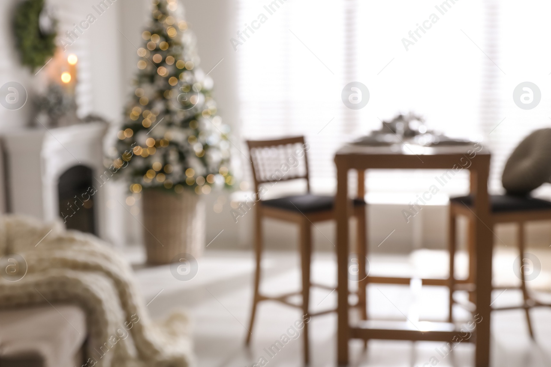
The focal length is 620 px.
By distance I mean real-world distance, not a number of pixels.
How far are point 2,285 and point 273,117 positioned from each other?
3.13 metres

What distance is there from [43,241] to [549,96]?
383 cm

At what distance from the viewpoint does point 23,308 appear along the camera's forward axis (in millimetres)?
2228

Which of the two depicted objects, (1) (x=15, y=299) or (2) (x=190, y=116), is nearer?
(1) (x=15, y=299)

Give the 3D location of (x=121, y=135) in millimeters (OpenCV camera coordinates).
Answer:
(-1103, -346, 4388)

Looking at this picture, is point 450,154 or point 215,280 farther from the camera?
point 215,280

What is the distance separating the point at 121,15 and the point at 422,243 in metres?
3.06

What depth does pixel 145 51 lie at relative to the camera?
173 inches

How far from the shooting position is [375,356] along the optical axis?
2809mm

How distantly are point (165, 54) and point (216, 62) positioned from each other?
0.73m

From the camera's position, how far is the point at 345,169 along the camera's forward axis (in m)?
2.53

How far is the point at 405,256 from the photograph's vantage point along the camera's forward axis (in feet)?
15.3

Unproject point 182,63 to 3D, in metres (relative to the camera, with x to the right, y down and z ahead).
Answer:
(-0.66, -0.85, 4.36)

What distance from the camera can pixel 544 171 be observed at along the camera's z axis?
2682 mm

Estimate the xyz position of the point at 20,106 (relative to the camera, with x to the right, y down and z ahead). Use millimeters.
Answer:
(-1472, -445, 3537)

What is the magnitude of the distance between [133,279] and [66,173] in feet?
5.06

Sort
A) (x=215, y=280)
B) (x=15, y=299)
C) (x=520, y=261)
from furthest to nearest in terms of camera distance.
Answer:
(x=215, y=280) → (x=520, y=261) → (x=15, y=299)

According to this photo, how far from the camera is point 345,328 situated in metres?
2.67

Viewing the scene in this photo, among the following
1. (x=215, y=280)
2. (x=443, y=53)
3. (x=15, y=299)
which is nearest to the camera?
(x=15, y=299)

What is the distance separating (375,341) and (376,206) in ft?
6.70

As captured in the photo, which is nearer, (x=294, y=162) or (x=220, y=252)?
(x=294, y=162)

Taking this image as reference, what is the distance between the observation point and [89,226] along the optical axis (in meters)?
4.42

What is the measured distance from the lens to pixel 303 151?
10.1 ft
